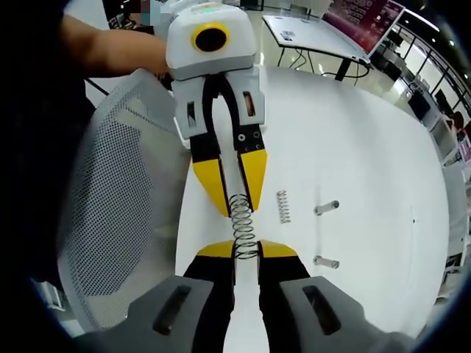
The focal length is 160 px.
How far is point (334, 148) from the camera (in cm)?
28.9
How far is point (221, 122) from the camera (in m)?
0.308
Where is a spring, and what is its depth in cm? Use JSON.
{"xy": [283, 207], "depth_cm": 24.2}
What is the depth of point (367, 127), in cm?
32.2
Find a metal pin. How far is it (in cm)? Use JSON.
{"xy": [319, 209], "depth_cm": 22.5}
